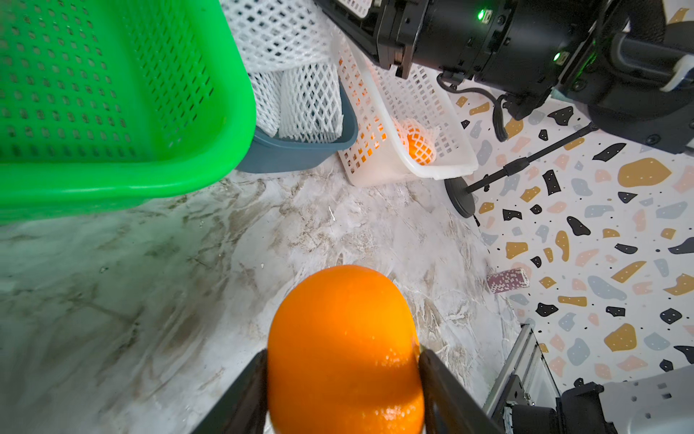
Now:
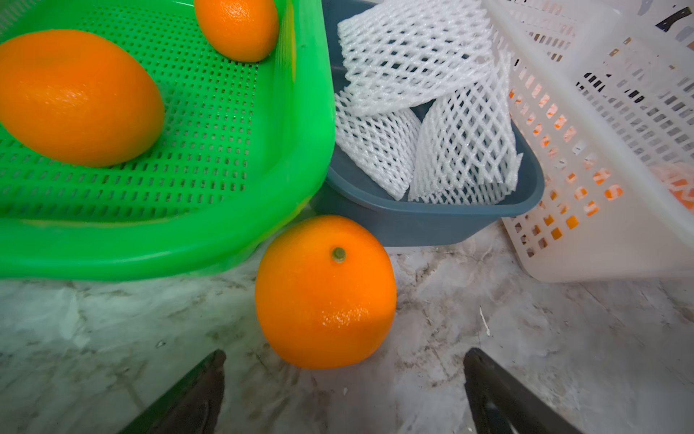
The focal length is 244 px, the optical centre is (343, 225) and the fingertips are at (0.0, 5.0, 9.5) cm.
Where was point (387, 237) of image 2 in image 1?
[270, 166]
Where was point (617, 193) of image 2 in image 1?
[385, 137]
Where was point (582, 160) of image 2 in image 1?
[373, 116]
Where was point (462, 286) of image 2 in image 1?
[318, 195]
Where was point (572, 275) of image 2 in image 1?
[370, 182]
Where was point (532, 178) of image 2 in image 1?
[351, 125]
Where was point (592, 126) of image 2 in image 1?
[376, 98]
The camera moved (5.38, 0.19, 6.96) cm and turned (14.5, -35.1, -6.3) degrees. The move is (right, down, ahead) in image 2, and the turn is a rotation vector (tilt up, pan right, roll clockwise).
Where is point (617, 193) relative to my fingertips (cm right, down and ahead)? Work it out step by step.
Match in image 1: (385, 137)
Lens distortion: small
Without the rotation = (385, 137) rotated by (-14.5, 35.1, 6.3) degrees = (586, 201)
Disparity in x = 586 - 617 = -31 px
Pixels from centre = 586 - 343 = 243 px
Depth = (focal length * move right - pixels from centre * move ahead) / disparity = (244 * 5.38 - 243 * 6.96) / (-31) = (1312.72 - 1691.28) / (-31) = -378.56 / (-31) = 12.2 cm
Right of the camera = (x - centre x) * depth / focal length = (617 - 343) * 12.2 / 244 = 13.7 cm
Down from the camera = (y - centre y) * depth / focal length = (193 - 225) * 12.2 / 244 = -1.6 cm
From the fingertips = (right, down, depth) - fingertips = (13.7, -1.6, 12.2) - (0.0, 5.0, 9.5) = (13.7, -6.6, 2.7) cm
Between the fingers? no
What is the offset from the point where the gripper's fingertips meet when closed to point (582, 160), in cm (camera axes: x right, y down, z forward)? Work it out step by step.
Match in image 1: (373, 116)
Lens distortion: small, but non-square pixels can throw off triangulation
Depth by eye ~ 13.4 cm
Right of the camera ~ 13.2 cm
Down from the camera ~ -3.4 cm
From the fingertips = (right, down, depth) - fingertips = (13.2, -3.4, 13.4) - (0.0, 5.0, 9.5) = (13.2, -8.4, 3.9) cm
Between the fingers? no
